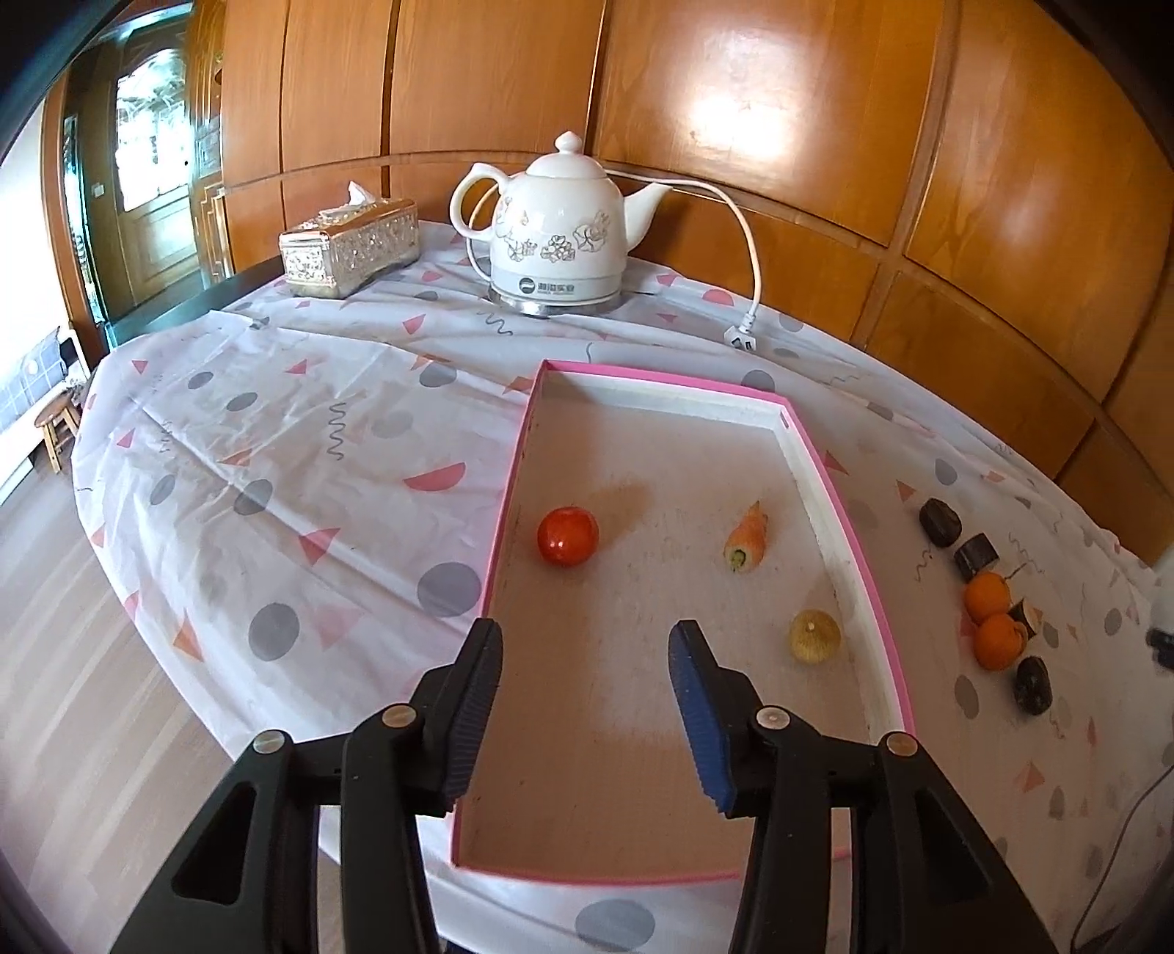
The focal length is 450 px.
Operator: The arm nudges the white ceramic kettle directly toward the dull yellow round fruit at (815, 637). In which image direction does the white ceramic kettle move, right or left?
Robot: right
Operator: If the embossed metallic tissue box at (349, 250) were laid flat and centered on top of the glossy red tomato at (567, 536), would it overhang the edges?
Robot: yes
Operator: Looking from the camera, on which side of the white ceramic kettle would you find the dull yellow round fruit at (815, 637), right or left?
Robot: right
